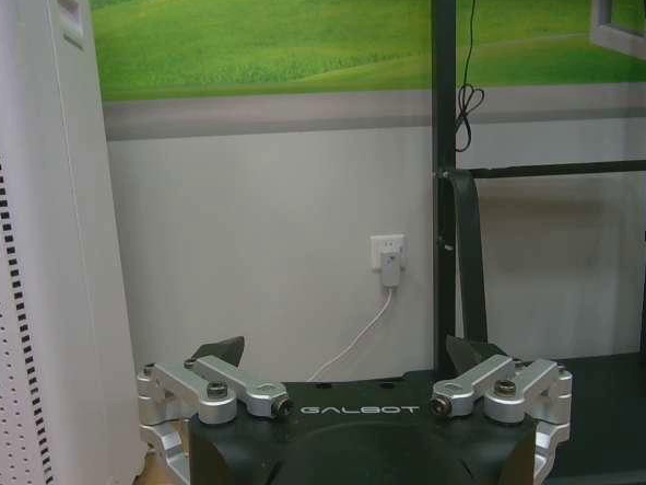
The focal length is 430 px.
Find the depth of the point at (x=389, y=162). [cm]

103.1

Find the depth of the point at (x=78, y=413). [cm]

59.1

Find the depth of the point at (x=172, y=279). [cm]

102.4

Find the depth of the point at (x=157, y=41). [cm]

93.9

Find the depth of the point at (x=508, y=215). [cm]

108.2

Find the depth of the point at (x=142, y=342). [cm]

104.1

